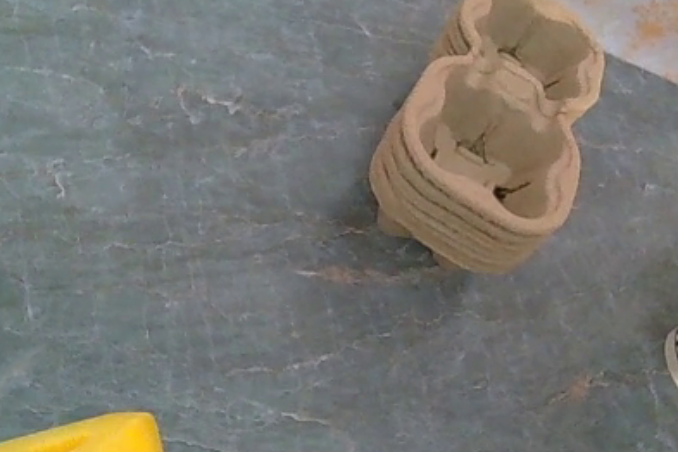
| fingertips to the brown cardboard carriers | 33.4 centimeters |
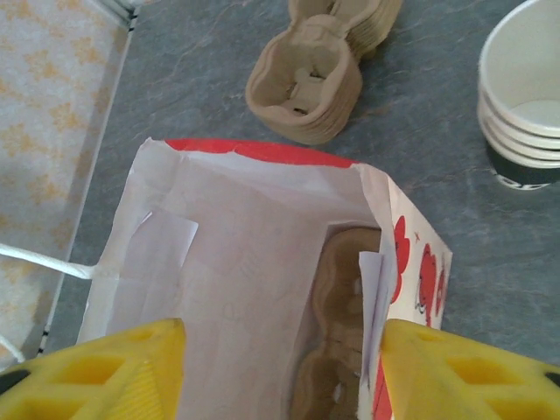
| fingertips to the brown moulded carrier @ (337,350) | 25.1 centimeters |
